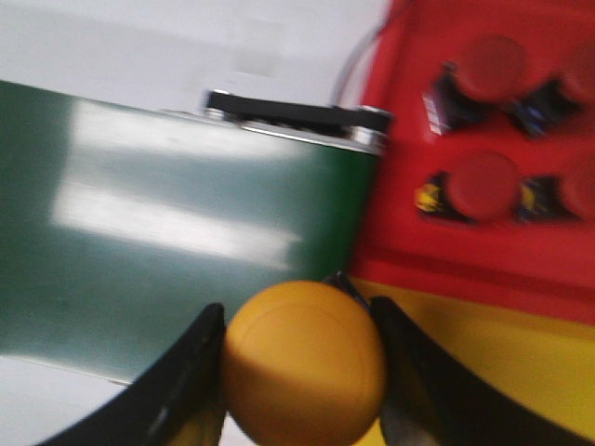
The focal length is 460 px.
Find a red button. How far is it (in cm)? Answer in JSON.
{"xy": [484, 181], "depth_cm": 24.1}
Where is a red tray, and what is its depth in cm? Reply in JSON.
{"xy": [535, 267], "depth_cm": 31.0}
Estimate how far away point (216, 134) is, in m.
0.258
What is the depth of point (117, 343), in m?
0.250
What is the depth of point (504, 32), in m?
0.329
